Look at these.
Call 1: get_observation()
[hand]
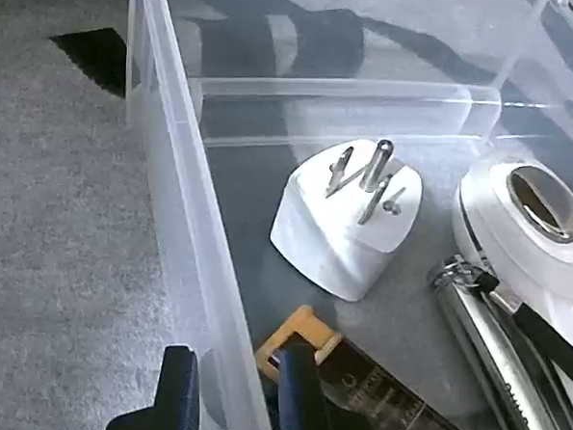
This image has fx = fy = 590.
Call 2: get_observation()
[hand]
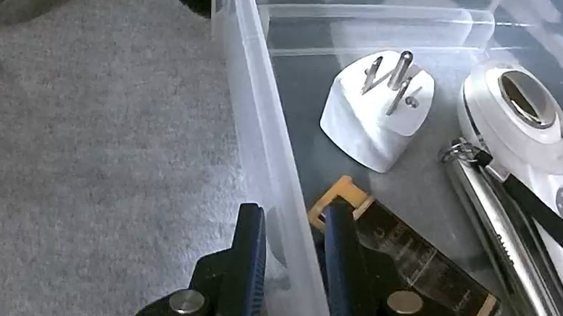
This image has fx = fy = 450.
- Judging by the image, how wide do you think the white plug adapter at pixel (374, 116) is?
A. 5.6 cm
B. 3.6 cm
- B
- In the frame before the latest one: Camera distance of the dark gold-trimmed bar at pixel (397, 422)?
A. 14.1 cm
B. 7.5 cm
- A
